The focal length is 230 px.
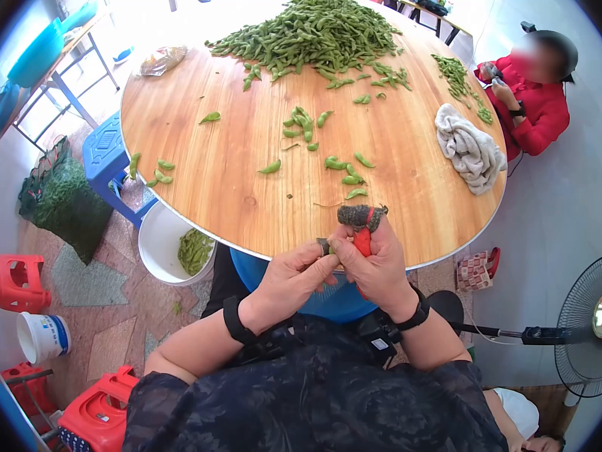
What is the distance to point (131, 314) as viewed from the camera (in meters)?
0.906

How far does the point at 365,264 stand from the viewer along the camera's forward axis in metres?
0.238

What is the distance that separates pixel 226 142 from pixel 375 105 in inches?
12.25

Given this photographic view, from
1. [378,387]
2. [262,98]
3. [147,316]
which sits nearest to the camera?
[378,387]

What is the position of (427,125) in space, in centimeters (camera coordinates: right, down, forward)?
(28.3, -22.8, 42.8)

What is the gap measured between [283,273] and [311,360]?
111 mm

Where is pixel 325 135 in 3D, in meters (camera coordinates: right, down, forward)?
(0.042, -0.161, 0.386)

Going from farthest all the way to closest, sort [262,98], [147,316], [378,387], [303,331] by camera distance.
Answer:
[147,316], [262,98], [303,331], [378,387]

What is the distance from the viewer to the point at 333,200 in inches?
14.04

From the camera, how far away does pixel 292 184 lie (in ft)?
1.164

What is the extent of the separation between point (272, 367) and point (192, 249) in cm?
92.2

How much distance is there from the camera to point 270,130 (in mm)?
375

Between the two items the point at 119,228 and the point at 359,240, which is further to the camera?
the point at 119,228

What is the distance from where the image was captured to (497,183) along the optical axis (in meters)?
0.429

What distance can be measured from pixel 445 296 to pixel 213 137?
1.391 meters

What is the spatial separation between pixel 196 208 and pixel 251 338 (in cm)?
20.5

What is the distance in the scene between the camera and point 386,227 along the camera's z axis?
228mm

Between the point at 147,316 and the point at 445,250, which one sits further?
the point at 147,316

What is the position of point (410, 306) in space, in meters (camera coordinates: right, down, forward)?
(0.134, 0.099, 0.247)

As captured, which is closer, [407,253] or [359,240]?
[359,240]

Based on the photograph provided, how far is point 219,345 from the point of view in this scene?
9.76 inches

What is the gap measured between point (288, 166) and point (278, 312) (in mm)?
224

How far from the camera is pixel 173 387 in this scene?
7.47 inches
